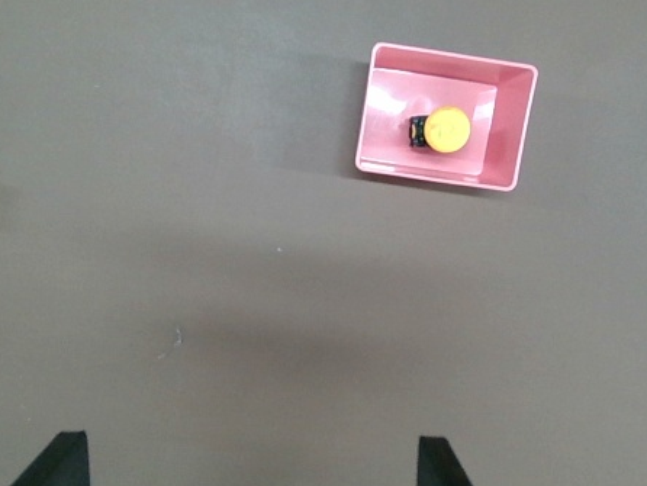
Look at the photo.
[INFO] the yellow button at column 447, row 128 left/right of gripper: right
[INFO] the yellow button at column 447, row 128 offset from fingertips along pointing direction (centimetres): 30.5
